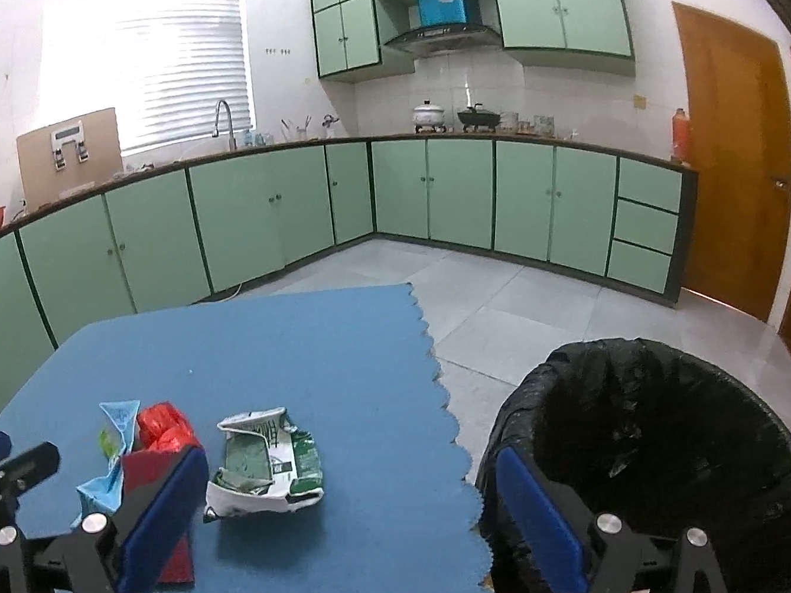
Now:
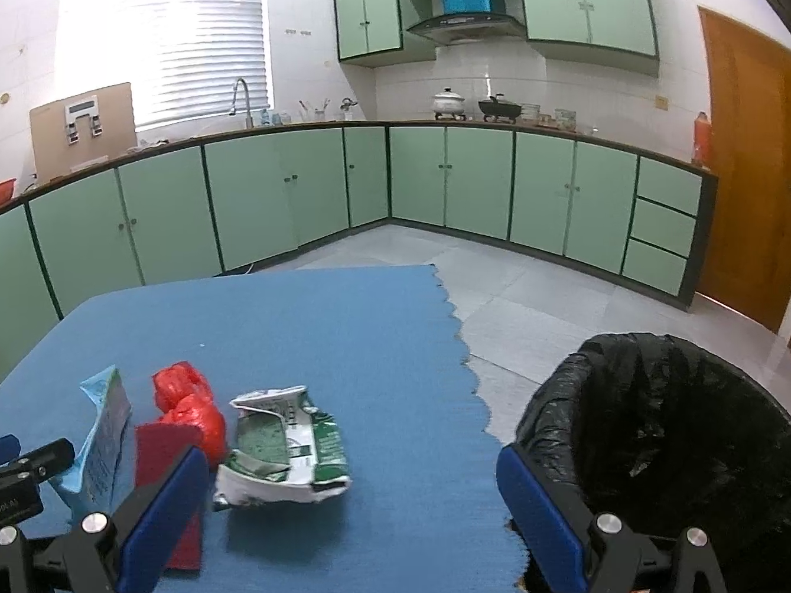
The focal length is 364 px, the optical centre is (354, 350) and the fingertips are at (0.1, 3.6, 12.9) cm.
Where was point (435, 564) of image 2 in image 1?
[405, 566]
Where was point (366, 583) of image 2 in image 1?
[343, 584]
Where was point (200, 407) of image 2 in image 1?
[181, 437]
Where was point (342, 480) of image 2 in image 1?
[316, 492]
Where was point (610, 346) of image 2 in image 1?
[577, 355]
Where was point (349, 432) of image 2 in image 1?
[327, 447]
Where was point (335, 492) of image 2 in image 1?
[309, 502]
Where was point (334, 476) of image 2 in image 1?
[309, 489]
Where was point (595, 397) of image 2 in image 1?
[565, 404]
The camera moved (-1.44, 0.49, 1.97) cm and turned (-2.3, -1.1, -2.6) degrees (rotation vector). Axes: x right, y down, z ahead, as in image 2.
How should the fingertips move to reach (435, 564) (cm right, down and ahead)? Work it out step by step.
Match in image 1: (405, 566)
Lens distortion: too large to triangulate
Depth by eye ≈ 15.3 cm
Right of the camera ≈ 4.0 cm
Down from the camera ≈ 10.6 cm
Offset = (right, down, depth) − fingertips = (4.0, 10.6, 15.3) − (0.1, 3.6, 12.9) = (3.9, 7.0, 2.4) cm
Would the fingertips close on that exact spot? no
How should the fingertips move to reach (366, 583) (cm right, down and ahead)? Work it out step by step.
Match in image 1: (343, 584)
Lens distortion: too large to triangulate
Depth by eye ≈ 14.9 cm
Right of the camera ≈ 0.6 cm
Down from the camera ≈ 11.2 cm
Offset = (right, down, depth) − fingertips = (0.6, 11.2, 14.9) − (0.1, 3.6, 12.9) = (0.5, 7.6, 2.0) cm
Would the fingertips close on that exact spot? no
